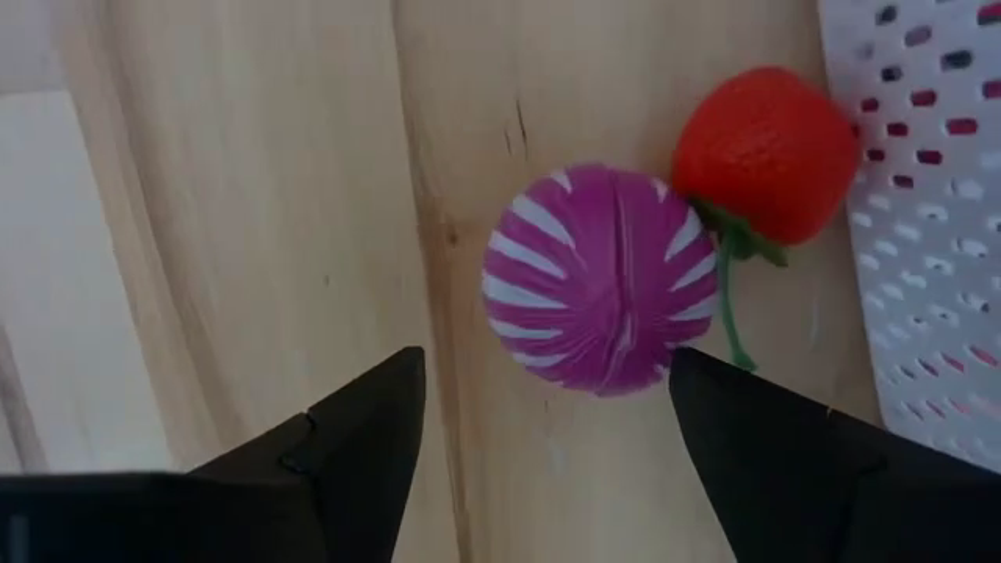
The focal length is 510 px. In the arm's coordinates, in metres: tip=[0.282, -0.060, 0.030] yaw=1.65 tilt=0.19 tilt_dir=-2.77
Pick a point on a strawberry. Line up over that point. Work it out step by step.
Strawberry: pixel (767, 154)
Going straight down, the gripper lands at: (550, 368)
Error right in the picture ~ 0.047 m
Error up in the picture ~ 0.047 m
Picture right, in the arm's axes = (cos(yaw), sin(yaw)) = (cos(1.65), sin(1.65)) = (-0.079, 0.997)
Picture up, in the arm's axes = (-sin(yaw), cos(yaw)) = (-0.997, -0.079)
Move = error right * picture right + error up * picture up = 0.047 * (-0.079, 0.997) + 0.047 * (-0.997, -0.079) = (-0.051, 0.043) m
Goal = tip + move = (0.282, -0.060) + (-0.051, 0.043) = (0.231, -0.017) m
Length of the move = sqrt((-0.051)**2 + 0.043**2) = 0.067 m
Lined up before moving (within 0.02 m)? 0.067 >= 0.02, so no
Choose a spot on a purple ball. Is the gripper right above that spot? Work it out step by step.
Purple ball: pixel (599, 280)
Going straight down, the gripper lands at: (550, 368)
Error right in the picture ~ 0.011 m
Error up in the picture ~ 0.020 m
Picture right, in the arm's axes = (cos(yaw), sin(yaw)) = (cos(1.65), sin(1.65)) = (-0.079, 0.997)
Picture up, in the arm's axes = (-sin(yaw), cos(yaw)) = (-0.997, -0.079)
Move = error right * picture right + error up * picture up = 0.011 * (-0.079, 0.997) + 0.020 * (-0.997, -0.079) = (-0.021, 0.009) m
Goal = tip + move = (0.282, -0.060) + (-0.021, 0.009) = (0.261, -0.051) m
Length of the move = sqrt((-0.021)**2 + 0.009**2) = 0.023 m
Lined up (within 0.02 m)? 0.023 >= 0.02, so no
